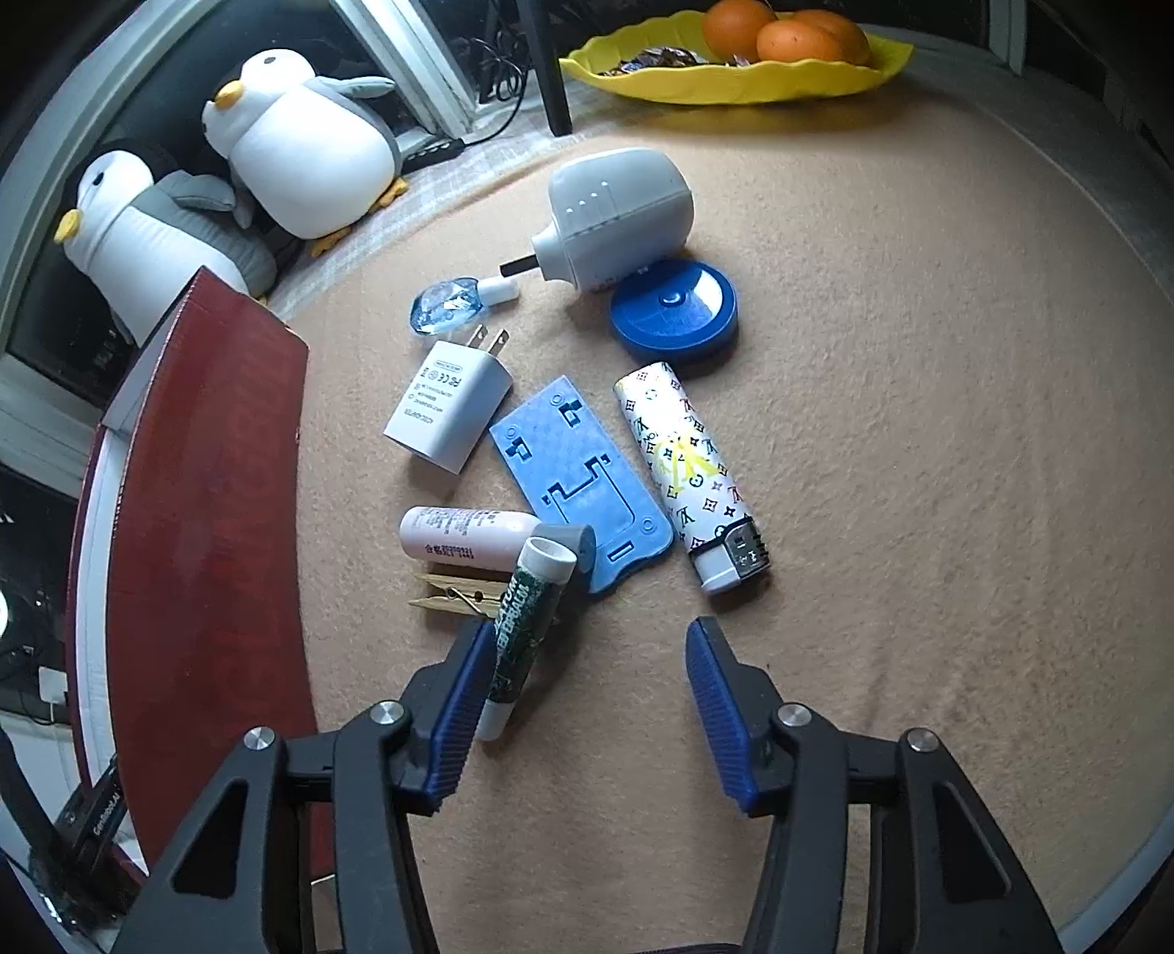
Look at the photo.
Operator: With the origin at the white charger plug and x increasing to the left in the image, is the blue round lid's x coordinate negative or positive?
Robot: negative
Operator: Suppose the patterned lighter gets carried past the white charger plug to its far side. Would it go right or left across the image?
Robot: left
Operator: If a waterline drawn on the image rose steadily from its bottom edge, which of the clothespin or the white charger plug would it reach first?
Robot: the clothespin
